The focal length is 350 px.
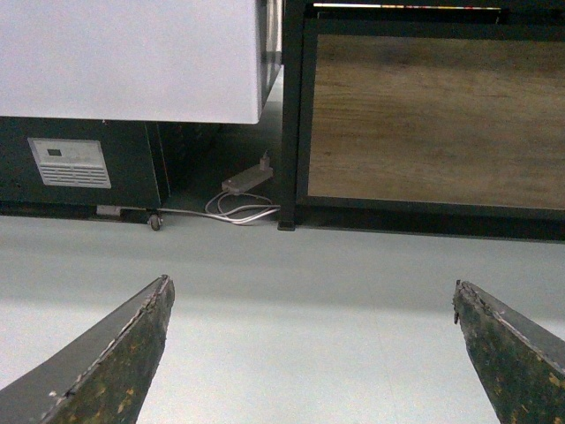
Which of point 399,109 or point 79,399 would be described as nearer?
point 79,399

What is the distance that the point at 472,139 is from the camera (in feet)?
2.821

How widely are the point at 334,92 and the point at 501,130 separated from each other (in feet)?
1.368

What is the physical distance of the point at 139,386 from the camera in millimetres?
82

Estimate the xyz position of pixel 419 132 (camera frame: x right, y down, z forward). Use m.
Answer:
(0.337, -0.206, 0.859)

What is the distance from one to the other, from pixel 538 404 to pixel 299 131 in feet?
2.714

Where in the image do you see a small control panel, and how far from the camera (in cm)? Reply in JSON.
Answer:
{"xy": [70, 162], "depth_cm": 95.0}

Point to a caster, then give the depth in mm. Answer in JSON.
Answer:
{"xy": [156, 223], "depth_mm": 989}

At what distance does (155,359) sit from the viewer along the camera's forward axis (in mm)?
89

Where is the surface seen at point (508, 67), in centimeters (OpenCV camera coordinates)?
(49.7, -32.7, 76.7)

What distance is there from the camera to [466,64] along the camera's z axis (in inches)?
30.40

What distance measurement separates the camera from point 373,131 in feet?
2.839

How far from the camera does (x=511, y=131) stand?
2.761 ft

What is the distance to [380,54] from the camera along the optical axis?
77.6 centimetres

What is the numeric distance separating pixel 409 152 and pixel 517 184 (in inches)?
12.11

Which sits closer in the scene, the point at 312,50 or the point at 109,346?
the point at 109,346

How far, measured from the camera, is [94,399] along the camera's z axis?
6.5cm
